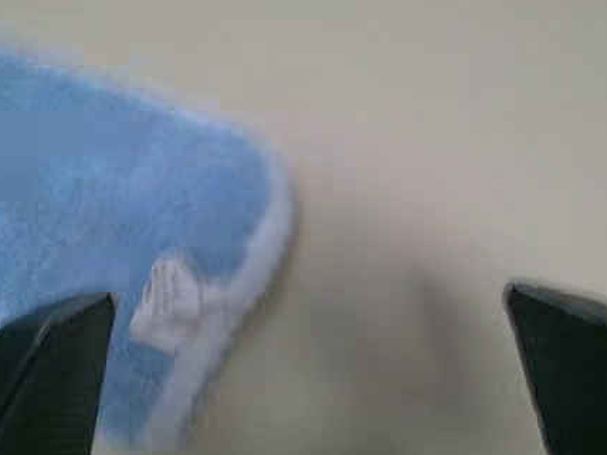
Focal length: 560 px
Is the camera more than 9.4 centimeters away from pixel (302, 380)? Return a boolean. true
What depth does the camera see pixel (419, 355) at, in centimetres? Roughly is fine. 15
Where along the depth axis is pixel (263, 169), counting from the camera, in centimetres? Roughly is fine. 18
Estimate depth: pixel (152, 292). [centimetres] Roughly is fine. 14
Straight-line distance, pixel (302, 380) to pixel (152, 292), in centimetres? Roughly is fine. 5
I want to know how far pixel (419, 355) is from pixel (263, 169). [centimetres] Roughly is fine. 7
